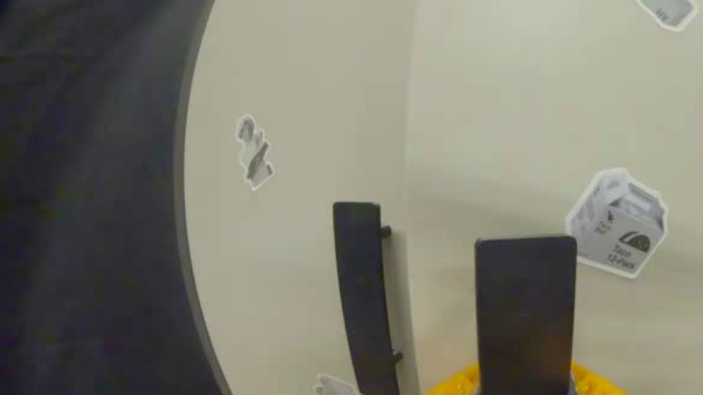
| point (326, 169) distance from lens | 272 mm |
| point (605, 193) z distance from camera | 154 mm |
| true distance point (672, 64) to point (588, 4) | 57 mm |
| range to point (305, 321) | 295 mm |
| foreground pick, point (265, 201) vs point (588, 4) | Point (588, 4) |
| sensor-to-point (672, 64) distance | 135 mm |
| Distance (point (265, 201), point (326, 169)) | 63 mm |
| point (615, 133) depth | 150 mm |
